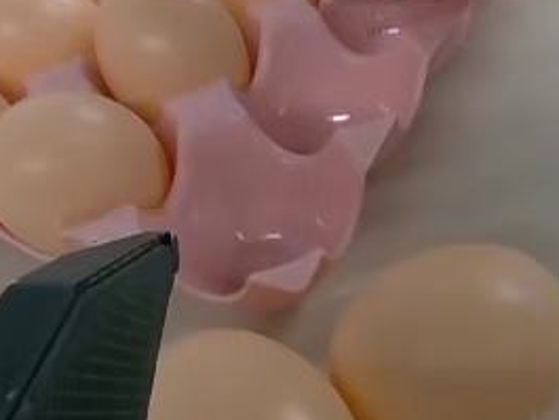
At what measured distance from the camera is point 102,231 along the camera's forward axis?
0.196 metres

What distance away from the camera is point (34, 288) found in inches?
3.16

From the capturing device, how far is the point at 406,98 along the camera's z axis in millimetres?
211

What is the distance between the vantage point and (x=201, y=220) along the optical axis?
206 mm

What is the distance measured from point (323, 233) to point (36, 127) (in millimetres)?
71

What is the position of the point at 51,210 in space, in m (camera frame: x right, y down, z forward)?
(-0.050, 0.000, 0.195)

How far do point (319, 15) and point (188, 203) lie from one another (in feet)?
0.207

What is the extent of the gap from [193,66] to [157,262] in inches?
4.79

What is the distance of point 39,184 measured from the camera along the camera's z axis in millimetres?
195

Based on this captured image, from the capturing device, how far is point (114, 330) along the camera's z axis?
0.084 meters

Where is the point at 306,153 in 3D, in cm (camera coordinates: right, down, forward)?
(0.8, -1.5, 22.0)

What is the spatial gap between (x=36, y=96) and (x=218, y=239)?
0.055m

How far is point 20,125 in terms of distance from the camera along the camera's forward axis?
7.86 inches

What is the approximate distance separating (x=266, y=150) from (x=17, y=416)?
0.143 meters

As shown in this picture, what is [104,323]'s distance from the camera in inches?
3.21

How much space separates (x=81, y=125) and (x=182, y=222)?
3.2 cm

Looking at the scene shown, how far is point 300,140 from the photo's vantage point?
0.221 metres

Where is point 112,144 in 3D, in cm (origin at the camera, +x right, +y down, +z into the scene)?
(-3.8, -1.5, 20.0)
